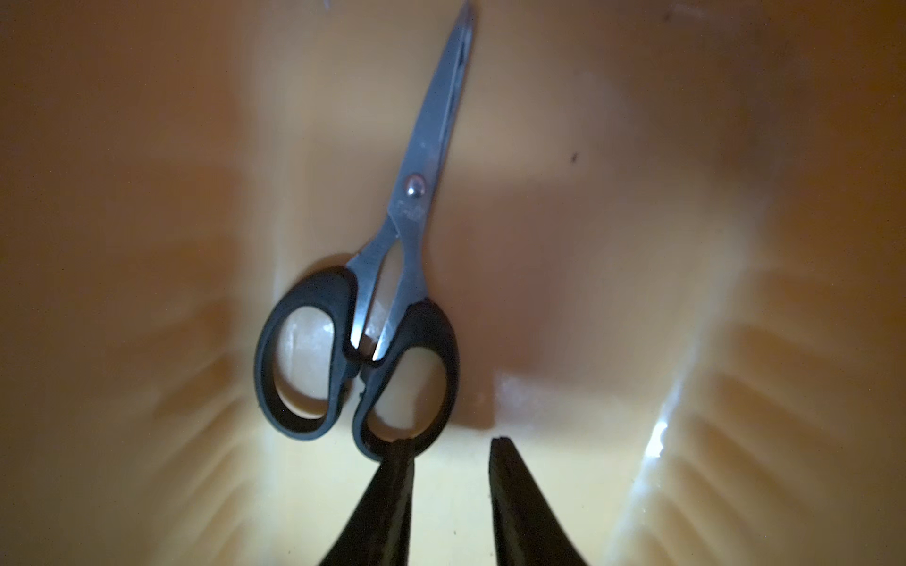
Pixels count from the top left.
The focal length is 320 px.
How far am I from the large dark-blue-handled scissors at (338, 289), measured at the fingertips in inches? No need to be exact. Say it as you would aloud. two inches
